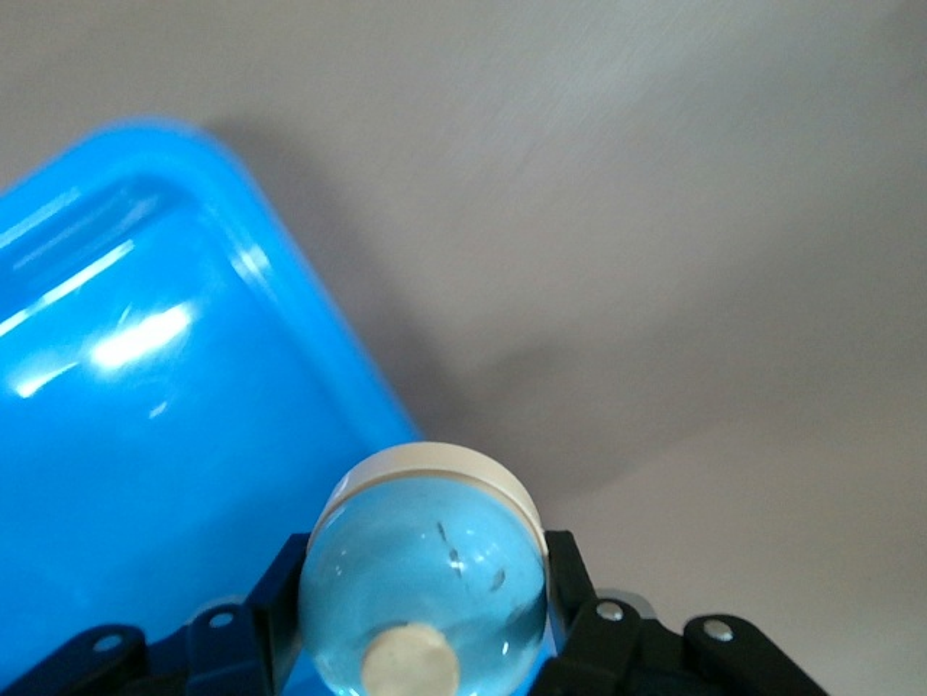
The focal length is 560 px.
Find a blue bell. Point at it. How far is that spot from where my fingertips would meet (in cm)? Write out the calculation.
Where the fingertips would meet: pixel (429, 554), depth ≈ 16.4 cm
Blue bell: pixel (428, 580), depth ≈ 11.2 cm
Ahead = object depth − fingertip depth = 11.2 − 16.4 = -5.2 cm
Right of the fingertips ≈ 0.3 cm
Down from the fingertips ≈ -1.3 cm
Total distance = √(ahead² + right² + down²) = √((-5.2)² + 0.3² + (-1.3)²) = 5.4 cm
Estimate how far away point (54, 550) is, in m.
0.228
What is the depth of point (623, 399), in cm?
22.7
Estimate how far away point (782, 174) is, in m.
0.210
